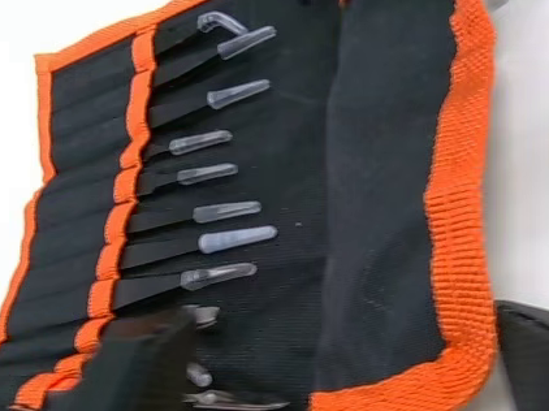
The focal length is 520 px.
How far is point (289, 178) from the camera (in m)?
0.143
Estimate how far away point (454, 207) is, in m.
0.100
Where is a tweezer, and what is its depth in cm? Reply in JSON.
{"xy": [165, 113], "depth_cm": 16.8}
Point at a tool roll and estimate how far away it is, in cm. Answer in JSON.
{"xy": [264, 156], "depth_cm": 15.1}
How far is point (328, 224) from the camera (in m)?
0.131
